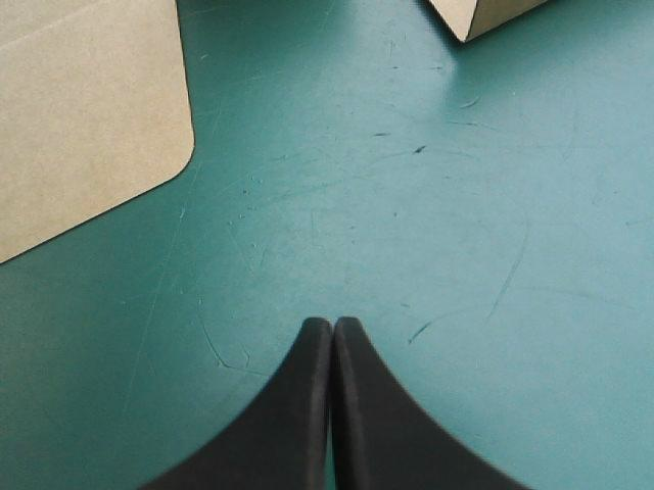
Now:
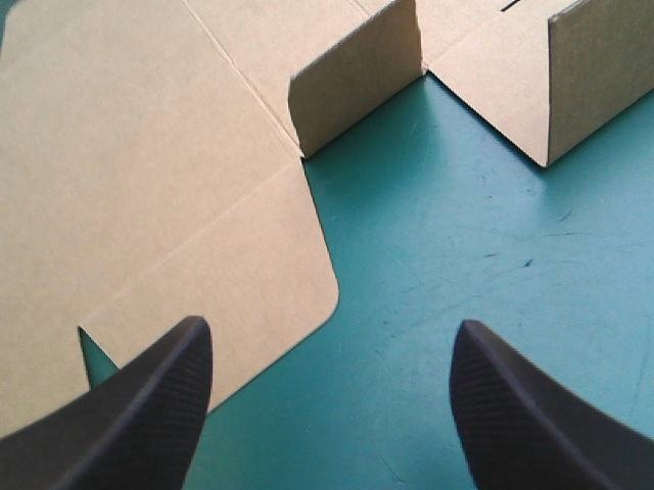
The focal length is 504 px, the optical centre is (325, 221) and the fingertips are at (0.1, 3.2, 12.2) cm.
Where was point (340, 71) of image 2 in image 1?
out of view
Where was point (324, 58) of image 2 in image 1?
out of view
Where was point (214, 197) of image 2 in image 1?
[43, 0]
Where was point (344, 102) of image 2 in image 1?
out of view
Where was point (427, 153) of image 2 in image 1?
[334, 1]
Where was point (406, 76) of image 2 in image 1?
out of view
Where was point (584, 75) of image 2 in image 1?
out of view
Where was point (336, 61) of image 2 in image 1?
out of view
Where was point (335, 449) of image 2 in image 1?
[154, 325]
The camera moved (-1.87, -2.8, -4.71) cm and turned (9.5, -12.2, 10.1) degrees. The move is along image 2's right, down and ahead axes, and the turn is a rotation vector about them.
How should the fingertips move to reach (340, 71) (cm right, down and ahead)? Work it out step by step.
Match in image 1: out of view, so can't triangulate
Estimated depth ≈ 26.7 cm
Right of the camera = (x − centre x) × depth / focal length = (340 − 325) × 26.7 / 504 = 0.8 cm
Down from the camera = (y − centre y) × depth / focal length = (71 − 221) × 26.7 / 504 = -7.9 cm
From the fingertips = (right, down, depth) − fingertips = (0.8, -7.9, 26.7) − (0.1, 3.2, 12.2) = (0.7, -11.1, 14.5) cm
Between the fingers? no
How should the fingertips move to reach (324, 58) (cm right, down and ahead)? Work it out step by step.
Match in image 1: out of view, so can't triangulate
Estimated depth ≈ 25.1 cm
Right of the camera = (x − centre x) × depth / focal length = (324 − 325) × 25.1 / 504 = 0.0 cm
Down from the camera = (y − centre y) × depth / focal length = (58 − 221) × 25.1 / 504 = -8.1 cm
From the fingertips = (right, down, depth) − fingertips = (0.0, -8.1, 25.1) − (0.1, 3.2, 12.2) = (-0.1, -11.3, 12.9) cm
Between the fingers? no
